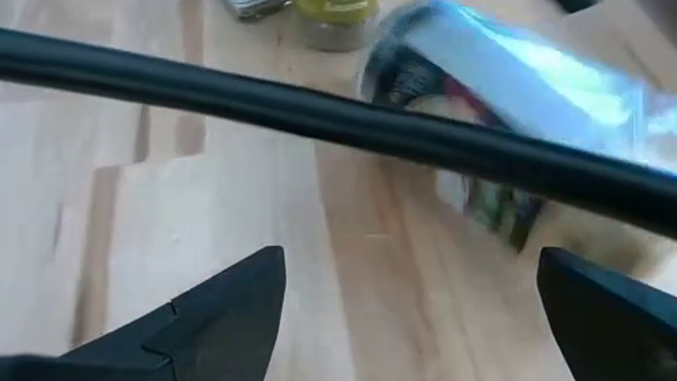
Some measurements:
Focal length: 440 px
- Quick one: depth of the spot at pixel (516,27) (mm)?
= 231
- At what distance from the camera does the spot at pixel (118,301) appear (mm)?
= 150
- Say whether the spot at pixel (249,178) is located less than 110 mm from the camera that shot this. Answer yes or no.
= No.
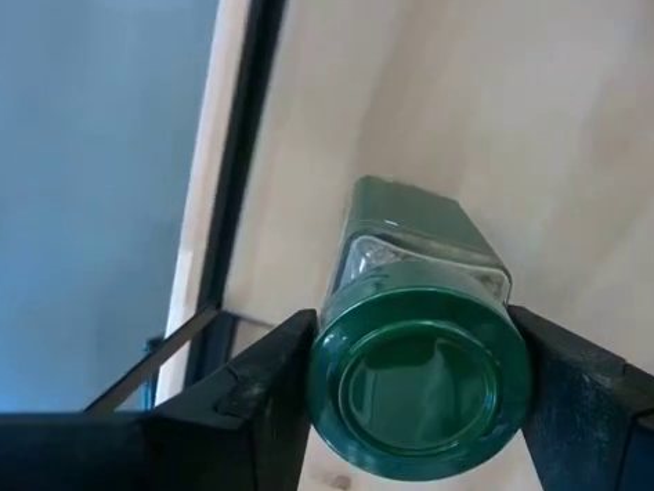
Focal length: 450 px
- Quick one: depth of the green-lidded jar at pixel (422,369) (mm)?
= 80
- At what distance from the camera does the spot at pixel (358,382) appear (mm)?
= 81
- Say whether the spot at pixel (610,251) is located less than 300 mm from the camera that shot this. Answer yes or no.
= Yes.
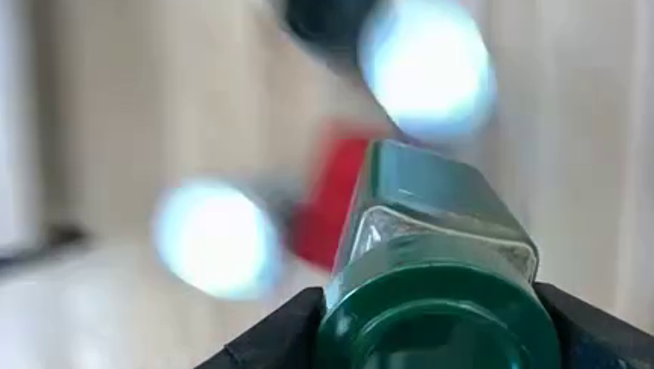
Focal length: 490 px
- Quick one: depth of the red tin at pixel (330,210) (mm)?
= 219
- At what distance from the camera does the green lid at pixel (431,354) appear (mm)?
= 79
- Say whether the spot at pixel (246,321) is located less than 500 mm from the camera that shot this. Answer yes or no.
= Yes.
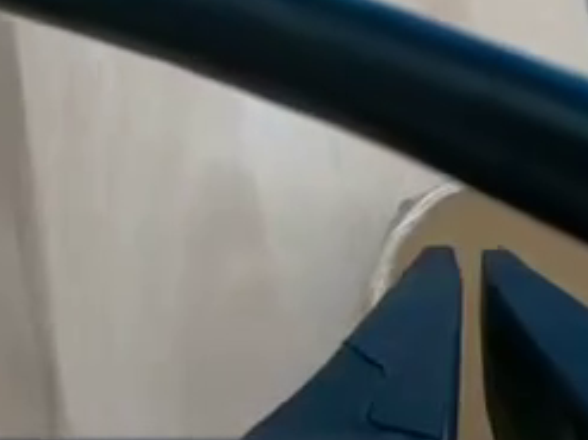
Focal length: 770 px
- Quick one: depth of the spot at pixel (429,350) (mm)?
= 73
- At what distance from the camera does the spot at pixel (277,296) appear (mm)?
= 245
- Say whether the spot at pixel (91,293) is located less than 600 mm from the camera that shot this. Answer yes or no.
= Yes.
